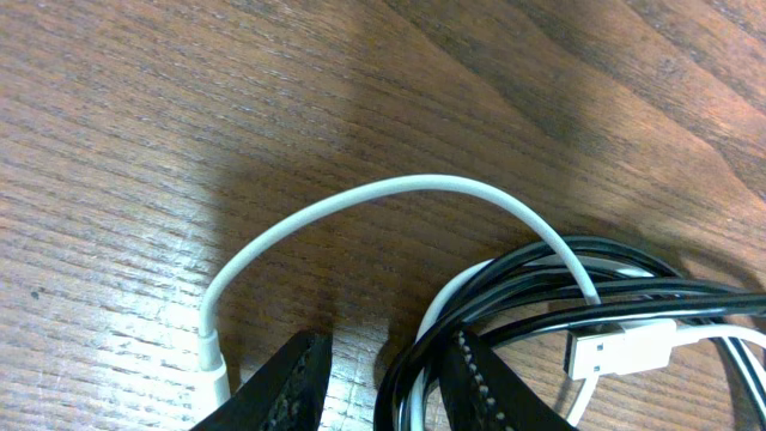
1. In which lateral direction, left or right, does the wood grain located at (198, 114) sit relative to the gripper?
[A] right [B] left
B
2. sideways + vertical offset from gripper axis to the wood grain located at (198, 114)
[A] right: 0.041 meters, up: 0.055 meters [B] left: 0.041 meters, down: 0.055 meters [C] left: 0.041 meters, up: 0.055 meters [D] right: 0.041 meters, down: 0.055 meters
C
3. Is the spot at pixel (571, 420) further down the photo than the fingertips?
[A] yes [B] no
A
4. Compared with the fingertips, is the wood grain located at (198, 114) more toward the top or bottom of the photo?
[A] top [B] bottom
A
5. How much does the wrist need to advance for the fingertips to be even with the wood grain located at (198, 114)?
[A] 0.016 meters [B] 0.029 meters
A
